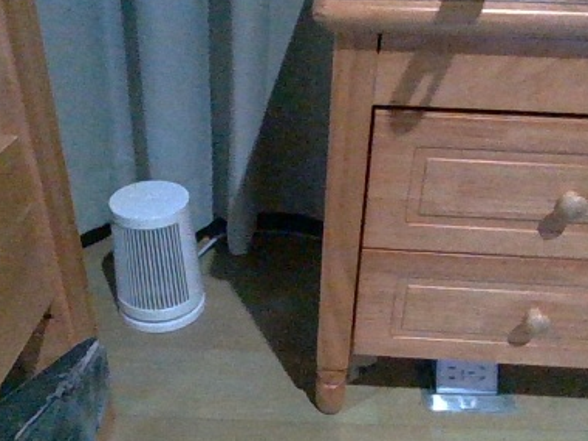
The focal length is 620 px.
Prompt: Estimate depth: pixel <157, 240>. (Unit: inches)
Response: 32.7 inches.

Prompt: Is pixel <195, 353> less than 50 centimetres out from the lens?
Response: No.

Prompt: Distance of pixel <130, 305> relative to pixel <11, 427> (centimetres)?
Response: 83.0 centimetres.

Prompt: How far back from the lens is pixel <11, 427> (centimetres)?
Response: 7.7 centimetres.

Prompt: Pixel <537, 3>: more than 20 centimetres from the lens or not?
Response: Yes.

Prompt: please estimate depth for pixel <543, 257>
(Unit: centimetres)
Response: 61.1 centimetres.

